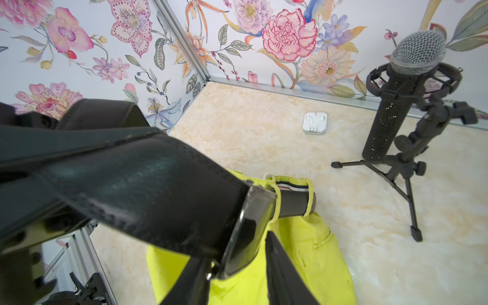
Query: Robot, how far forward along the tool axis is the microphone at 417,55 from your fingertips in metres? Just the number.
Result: 0.177
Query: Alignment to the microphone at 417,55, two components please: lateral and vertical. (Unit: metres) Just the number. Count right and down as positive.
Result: (0.223, -0.087)
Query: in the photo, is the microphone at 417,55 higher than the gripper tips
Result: yes
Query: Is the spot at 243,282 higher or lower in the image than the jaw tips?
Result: lower
